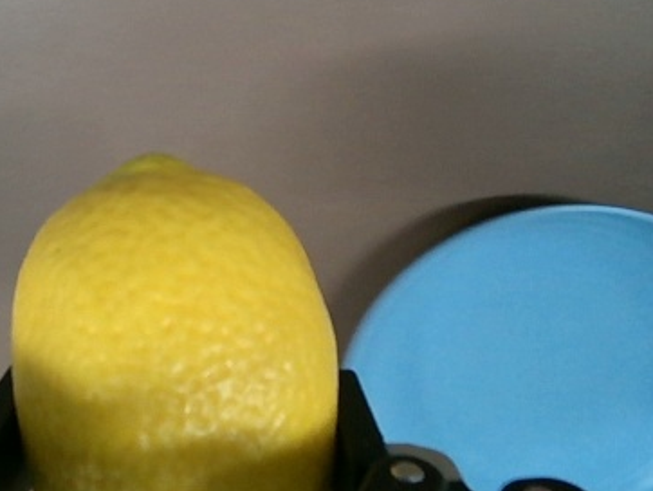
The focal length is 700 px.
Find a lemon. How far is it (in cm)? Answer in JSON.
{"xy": [175, 358], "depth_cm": 11.1}
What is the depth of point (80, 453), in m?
0.114
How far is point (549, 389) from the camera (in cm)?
34.7
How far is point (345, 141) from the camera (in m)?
0.324
